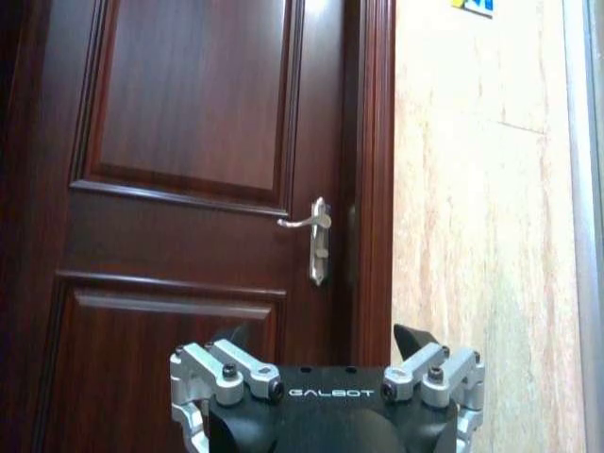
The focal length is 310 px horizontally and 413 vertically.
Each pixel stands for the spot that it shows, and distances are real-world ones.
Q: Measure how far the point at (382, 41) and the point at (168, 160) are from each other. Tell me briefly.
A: Looks like 499 millimetres.
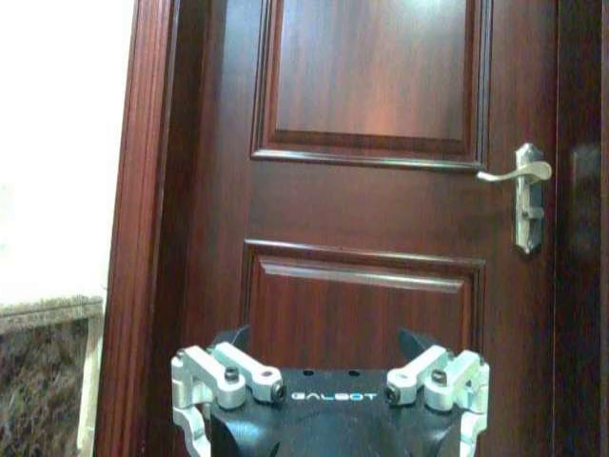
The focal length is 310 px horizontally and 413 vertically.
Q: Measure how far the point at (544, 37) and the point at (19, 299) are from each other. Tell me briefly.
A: Looks like 870 millimetres.
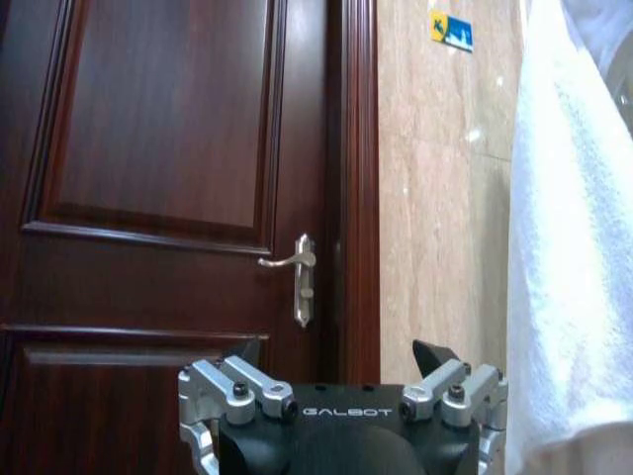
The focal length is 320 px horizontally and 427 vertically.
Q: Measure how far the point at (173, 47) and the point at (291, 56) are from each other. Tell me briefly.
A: Looks like 260 millimetres.
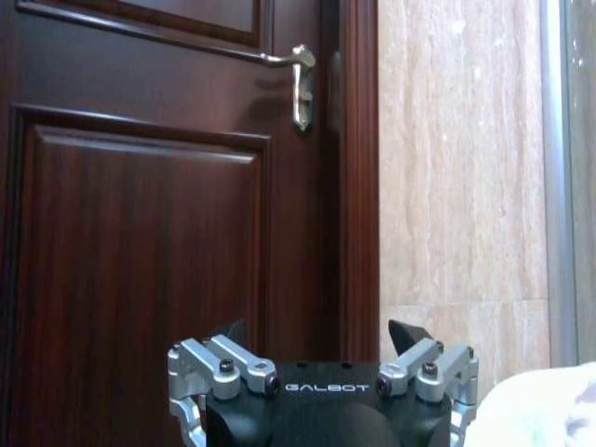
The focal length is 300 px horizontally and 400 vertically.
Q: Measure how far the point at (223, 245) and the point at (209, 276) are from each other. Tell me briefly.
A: Looks like 52 millimetres.
